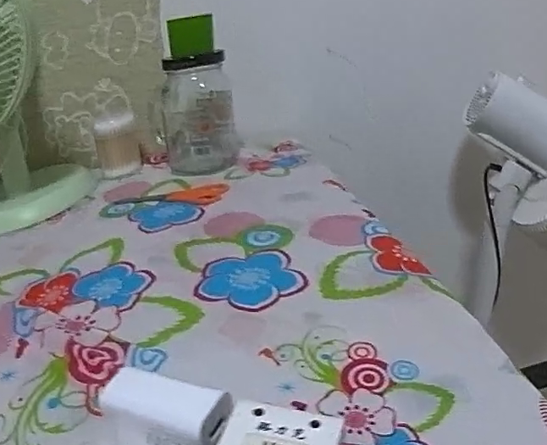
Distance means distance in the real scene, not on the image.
Give an estimate of the distance between point x=200, y=205 and point x=450, y=84. Roughly is fine. Answer: About 485mm.
Give an estimate of the distance between point x=337, y=330 and point x=291, y=25. Roughly is fine. Answer: About 529mm.
Give an estimate of the distance between point x=30, y=427 and point x=82, y=100. Roughly is fine. Answer: About 527mm.
Point x=337, y=330 or point x=450, y=84, farther from camera? Answer: Point x=450, y=84.
Compute the depth of point x=291, y=25 in camera coordinates. Roughly is fine. Answer: About 708mm.
How far off is point x=251, y=75 from whoever took this picture? Roughly is fine. Answer: About 727mm.
